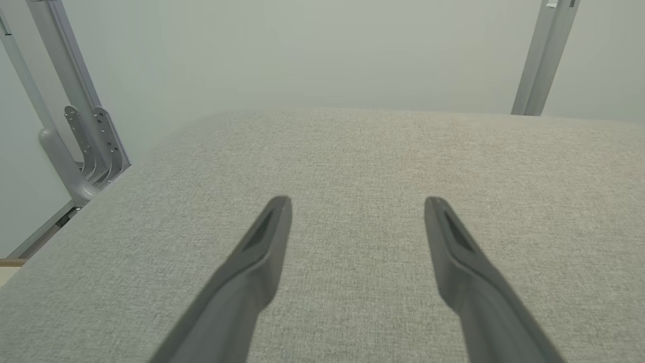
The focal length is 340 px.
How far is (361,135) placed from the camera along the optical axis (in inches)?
14.94

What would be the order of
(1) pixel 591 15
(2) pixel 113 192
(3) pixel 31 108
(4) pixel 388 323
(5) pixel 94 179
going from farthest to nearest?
(5) pixel 94 179 → (3) pixel 31 108 → (1) pixel 591 15 → (2) pixel 113 192 → (4) pixel 388 323

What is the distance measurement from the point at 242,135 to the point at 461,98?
52.6 cm

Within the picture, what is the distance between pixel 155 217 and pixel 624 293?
34.6 centimetres

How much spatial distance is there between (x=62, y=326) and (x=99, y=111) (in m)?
0.789

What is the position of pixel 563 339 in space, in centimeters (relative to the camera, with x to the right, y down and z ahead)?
(13.5, 8.9, 17.1)

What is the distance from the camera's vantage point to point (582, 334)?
0.173 m

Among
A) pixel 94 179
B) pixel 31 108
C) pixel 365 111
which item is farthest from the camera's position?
pixel 94 179

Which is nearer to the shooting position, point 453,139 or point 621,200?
point 621,200

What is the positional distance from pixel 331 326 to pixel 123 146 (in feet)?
3.007

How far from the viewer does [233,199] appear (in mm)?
296

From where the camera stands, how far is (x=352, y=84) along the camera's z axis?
73.6 cm

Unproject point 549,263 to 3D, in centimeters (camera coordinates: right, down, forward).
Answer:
(15.4, 5.5, 21.1)

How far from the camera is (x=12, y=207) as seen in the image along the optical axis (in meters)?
0.668

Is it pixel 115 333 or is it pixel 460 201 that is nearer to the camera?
pixel 115 333

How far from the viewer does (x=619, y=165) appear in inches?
11.78

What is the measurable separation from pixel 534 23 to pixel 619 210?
53.0 cm

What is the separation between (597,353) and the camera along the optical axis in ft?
0.539

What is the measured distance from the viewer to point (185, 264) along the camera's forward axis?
0.241m

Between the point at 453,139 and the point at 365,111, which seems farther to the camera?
the point at 365,111

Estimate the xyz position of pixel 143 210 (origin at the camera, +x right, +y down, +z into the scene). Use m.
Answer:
(-0.154, 0.024, 0.300)

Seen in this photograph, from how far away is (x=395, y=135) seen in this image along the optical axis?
375 mm

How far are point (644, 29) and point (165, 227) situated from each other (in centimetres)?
89.3
